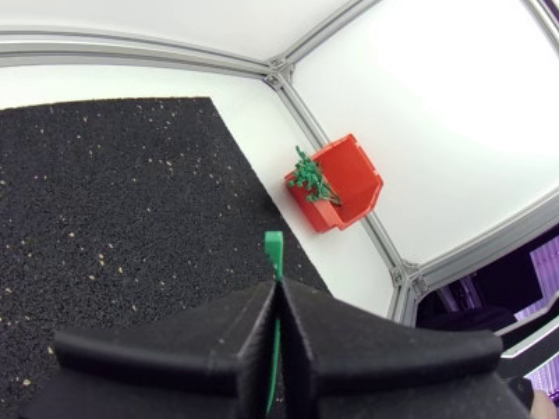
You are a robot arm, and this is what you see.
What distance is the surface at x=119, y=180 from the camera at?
31.5 centimeters
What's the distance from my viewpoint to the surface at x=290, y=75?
83.4 centimeters
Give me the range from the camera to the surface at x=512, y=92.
60.4 centimeters
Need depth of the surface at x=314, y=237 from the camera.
60.8 centimeters
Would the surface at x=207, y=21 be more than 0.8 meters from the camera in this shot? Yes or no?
no
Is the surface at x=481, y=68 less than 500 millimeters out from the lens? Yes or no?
no
